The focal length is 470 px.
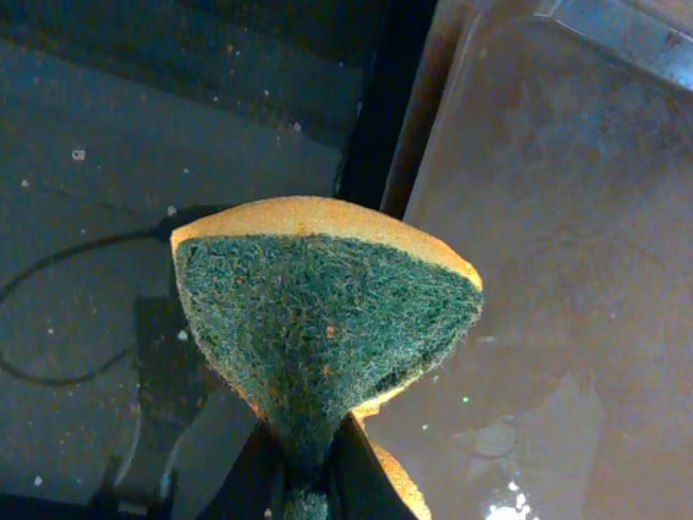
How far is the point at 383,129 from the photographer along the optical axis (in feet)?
0.634

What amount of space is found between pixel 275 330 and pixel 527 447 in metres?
0.190

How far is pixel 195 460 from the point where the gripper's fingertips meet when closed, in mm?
109

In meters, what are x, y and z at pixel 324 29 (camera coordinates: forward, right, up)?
(0.185, -0.009, 0.091)

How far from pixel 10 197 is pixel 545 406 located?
0.239 metres

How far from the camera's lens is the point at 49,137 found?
159 millimetres

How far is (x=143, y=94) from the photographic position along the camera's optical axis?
0.167 m

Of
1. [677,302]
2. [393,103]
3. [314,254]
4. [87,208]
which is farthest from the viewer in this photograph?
[677,302]

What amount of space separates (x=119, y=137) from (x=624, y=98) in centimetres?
22.4

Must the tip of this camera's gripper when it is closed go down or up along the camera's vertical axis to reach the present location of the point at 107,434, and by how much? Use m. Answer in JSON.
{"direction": "down", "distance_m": 0.032}

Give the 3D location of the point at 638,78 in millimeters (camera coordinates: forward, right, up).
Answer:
(229, 137, 85)

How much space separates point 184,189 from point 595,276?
190 millimetres

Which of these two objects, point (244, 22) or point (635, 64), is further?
point (635, 64)

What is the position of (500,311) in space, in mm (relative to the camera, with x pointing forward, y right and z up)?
(215, 68, -23)

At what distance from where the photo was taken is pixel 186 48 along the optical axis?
0.560ft

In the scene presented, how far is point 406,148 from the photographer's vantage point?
0.640 ft

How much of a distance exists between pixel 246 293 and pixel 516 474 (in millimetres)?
197

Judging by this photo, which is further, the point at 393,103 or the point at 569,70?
the point at 569,70

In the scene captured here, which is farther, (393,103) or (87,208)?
(393,103)

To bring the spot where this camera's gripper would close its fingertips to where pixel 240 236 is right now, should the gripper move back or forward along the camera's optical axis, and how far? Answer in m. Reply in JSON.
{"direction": "back", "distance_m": 0.019}

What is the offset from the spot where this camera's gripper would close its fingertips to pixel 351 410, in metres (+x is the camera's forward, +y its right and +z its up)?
(-0.013, 0.009, 0.008)

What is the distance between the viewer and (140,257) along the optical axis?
17.0 centimetres

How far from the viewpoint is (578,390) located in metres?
0.229

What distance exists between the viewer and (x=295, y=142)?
0.604ft

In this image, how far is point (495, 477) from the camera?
8.62 inches

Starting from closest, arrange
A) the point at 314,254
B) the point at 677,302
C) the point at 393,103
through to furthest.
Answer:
the point at 314,254 → the point at 393,103 → the point at 677,302

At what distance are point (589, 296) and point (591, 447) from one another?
0.241ft
